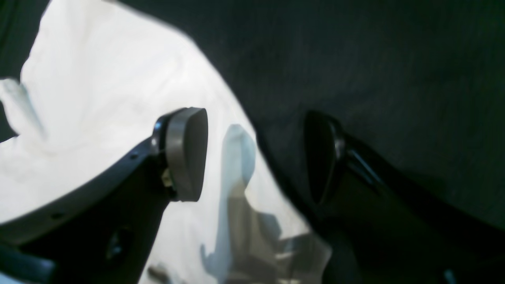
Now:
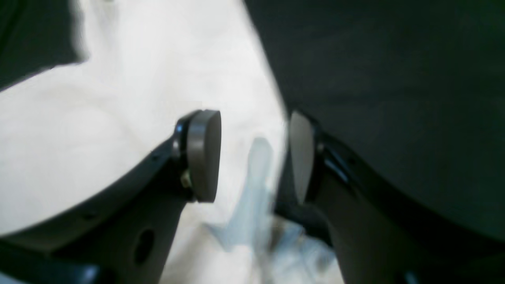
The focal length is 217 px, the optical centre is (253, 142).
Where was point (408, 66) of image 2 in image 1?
[352, 71]
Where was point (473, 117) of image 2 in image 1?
[465, 121]
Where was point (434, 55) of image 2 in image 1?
[383, 50]
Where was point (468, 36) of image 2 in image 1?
[423, 17]
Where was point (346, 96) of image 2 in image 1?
[282, 121]
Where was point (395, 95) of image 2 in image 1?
[343, 110]
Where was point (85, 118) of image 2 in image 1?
[38, 187]
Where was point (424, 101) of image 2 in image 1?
[385, 111]
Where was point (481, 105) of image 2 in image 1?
[472, 101]
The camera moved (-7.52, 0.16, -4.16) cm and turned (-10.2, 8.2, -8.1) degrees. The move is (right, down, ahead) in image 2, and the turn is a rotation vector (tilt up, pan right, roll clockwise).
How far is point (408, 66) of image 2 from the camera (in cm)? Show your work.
Same point in image 1: (352, 71)
Lens distortion: small
Without the rotation = (352, 71) rotated by (10.2, -8.2, 8.1) degrees = (334, 44)
Parallax in x = 334 − 408 = -74 px
Pixels from centre = 334 − 253 = 81 px
Depth = (focal length × move right − pixels from centre × move ahead) ÷ parallax = (217 × (-7.52) − 81 × (-4.16)) ÷ (-74) = (-1631.84 − (-336.96)) ÷ (-74) = -1294.88 ÷ (-74) = 17.5 cm
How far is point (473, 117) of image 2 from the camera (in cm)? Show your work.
Same point in image 1: (465, 121)
Lens distortion: small
Without the rotation = (465, 121) rotated by (10.2, -8.2, 8.1) degrees = (418, 111)
Parallax in x = 418 − 473 = -55 px
Pixels from centre = 418 − 253 = 165 px
Depth = (focal length × move right − pixels from centre × move ahead) ÷ parallax = (217 × (-7.52) − 165 × (-4.16)) ÷ (-55) = (-1631.84 − (-686.4)) ÷ (-55) = -945.44 ÷ (-55) = 17.2 cm
